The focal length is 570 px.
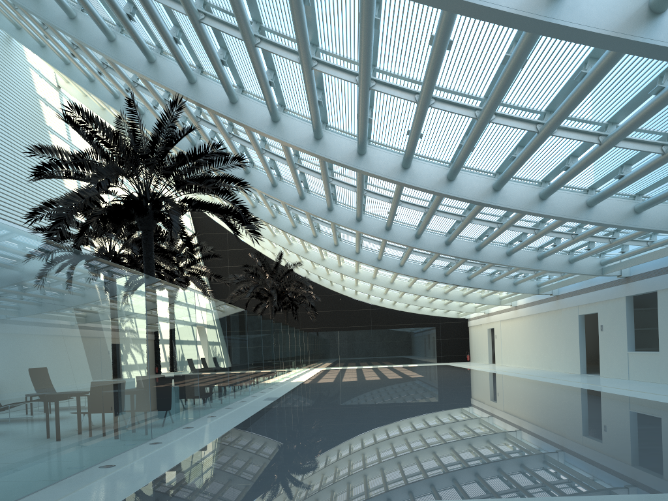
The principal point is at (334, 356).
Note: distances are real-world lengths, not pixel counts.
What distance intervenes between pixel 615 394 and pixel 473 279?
1070 centimetres

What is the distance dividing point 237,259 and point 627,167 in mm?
35326

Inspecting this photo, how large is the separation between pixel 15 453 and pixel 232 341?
10.0 metres

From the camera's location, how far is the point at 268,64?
33.3 feet

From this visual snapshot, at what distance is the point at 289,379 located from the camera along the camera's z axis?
2693 cm

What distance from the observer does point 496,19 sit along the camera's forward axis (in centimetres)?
569

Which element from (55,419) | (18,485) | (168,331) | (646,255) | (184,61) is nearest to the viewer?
(18,485)

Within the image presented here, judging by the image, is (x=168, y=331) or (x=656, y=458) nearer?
(x=656, y=458)

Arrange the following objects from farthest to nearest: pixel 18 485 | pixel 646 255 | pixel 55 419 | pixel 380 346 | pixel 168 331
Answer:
pixel 380 346 > pixel 646 255 > pixel 168 331 > pixel 55 419 > pixel 18 485

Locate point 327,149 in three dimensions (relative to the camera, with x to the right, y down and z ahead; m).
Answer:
(-0.14, -4.28, 11.74)

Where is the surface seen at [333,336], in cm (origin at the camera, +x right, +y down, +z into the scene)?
(-7, -146, 4141)

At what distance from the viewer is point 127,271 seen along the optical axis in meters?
8.35

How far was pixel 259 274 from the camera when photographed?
99.4ft

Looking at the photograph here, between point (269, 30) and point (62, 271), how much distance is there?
5.18 metres

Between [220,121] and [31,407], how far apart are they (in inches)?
405

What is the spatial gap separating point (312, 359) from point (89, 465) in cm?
3460

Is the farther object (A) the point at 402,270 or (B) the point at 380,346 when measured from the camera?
(B) the point at 380,346

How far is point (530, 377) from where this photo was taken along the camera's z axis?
21.6 meters

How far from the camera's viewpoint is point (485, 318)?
3686 cm

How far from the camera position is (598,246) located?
1545 centimetres

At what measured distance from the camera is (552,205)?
11585 mm

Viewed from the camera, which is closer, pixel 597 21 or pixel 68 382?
pixel 597 21

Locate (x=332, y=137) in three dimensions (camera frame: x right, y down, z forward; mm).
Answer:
(-34, -4514, 11723)
